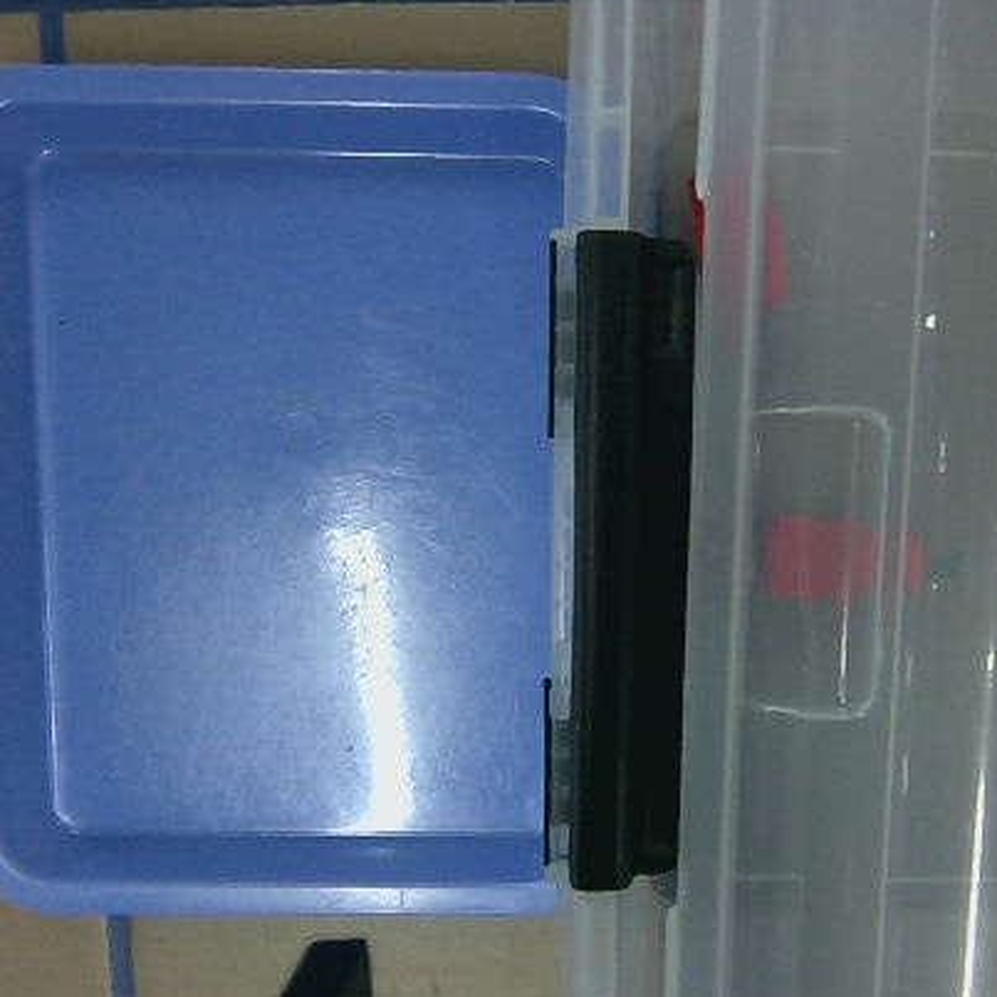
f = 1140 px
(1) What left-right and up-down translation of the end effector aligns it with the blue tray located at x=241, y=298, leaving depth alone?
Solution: Left by 17.5 cm, up by 12.2 cm
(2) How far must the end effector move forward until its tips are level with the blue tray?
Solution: Approx. 31.9 cm
